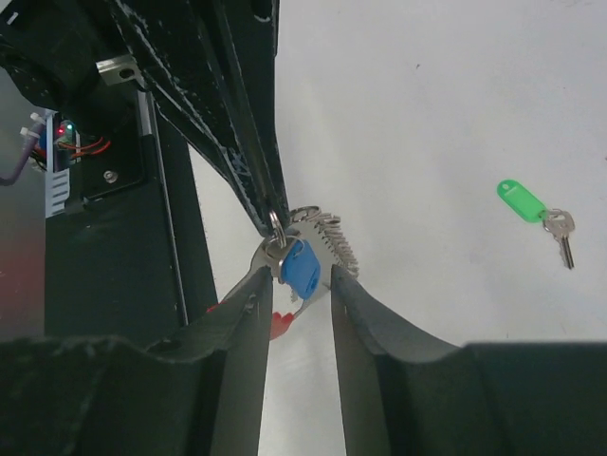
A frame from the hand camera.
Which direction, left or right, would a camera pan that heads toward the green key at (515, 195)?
right

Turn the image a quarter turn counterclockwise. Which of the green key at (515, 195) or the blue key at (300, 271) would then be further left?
the green key

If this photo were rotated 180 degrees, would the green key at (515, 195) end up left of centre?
yes

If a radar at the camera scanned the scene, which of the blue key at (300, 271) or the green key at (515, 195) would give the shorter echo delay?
the blue key

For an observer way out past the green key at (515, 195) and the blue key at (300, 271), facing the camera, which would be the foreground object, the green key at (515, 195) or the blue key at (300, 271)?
the green key

